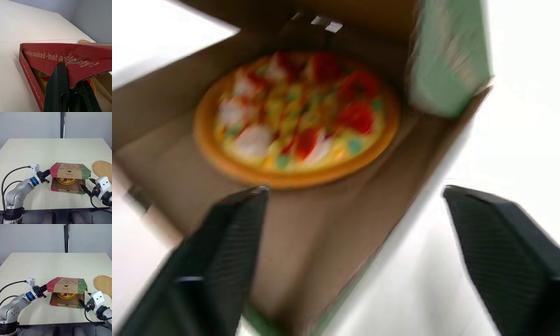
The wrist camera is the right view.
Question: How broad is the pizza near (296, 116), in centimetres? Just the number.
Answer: 16.8

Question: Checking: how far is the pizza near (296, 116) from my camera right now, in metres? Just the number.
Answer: 0.222

